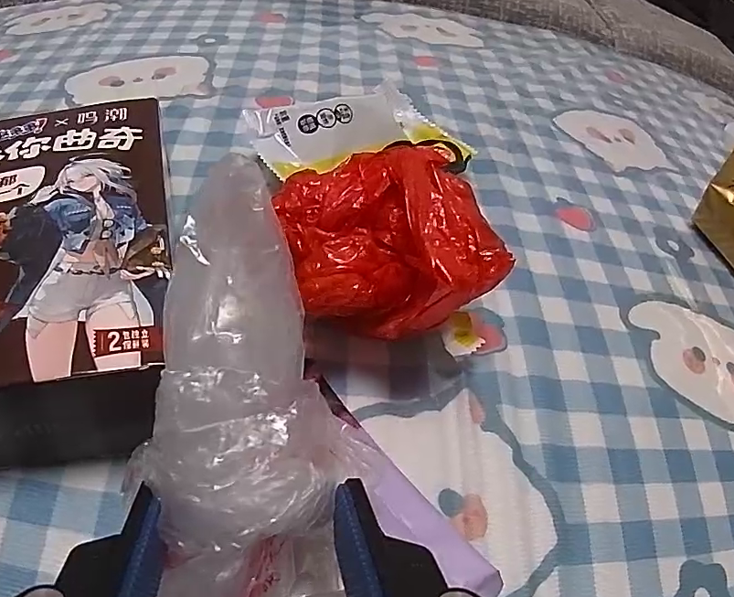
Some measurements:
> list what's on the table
There's a box with an anime character, a clear plastic bag, a crumpled red bag, a white and yellow packet, a light purple item and part of a gold item.
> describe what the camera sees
A gripper is positioned around a crumpled clear plastic bag on a blue checked cloth with cartoon animals, with a red plastic bag, a printed box and some packaging nearby.
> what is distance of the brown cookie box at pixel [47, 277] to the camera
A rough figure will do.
144 mm
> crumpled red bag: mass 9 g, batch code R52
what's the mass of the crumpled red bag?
The crumpled red bag has a mass of 9 g.
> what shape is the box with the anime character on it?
rectangular box
